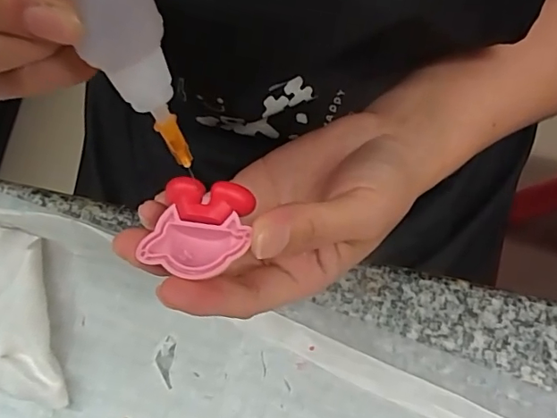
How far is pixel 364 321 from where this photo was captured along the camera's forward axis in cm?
24.7

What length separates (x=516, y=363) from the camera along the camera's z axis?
240 mm

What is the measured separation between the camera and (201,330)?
245 millimetres

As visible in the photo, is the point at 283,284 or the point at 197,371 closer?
the point at 283,284

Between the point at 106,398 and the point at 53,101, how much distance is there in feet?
3.300

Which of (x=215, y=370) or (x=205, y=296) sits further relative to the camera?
(x=215, y=370)

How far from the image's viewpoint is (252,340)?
24.3 cm

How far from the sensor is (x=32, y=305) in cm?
23.4

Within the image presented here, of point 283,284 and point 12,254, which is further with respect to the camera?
point 12,254

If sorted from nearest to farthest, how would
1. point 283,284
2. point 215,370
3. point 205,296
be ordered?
1. point 205,296
2. point 283,284
3. point 215,370

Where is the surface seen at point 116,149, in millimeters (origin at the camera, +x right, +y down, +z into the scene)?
(-124, -46, 380)

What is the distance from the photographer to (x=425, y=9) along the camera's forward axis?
203mm

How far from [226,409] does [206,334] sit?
0.035 metres

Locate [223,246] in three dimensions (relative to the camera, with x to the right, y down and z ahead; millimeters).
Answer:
(-19, 13, 172)

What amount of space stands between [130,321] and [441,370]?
0.151 m

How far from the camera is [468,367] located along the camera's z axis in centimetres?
24.0

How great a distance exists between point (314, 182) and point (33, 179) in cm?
99.5

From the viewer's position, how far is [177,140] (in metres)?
0.154

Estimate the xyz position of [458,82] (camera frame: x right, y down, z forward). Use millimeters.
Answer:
(90, -64, 249)

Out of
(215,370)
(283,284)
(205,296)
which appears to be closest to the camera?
(205,296)

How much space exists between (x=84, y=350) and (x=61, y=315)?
0.022 m

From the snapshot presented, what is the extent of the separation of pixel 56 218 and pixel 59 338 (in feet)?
0.202

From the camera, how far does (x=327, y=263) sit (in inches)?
8.09
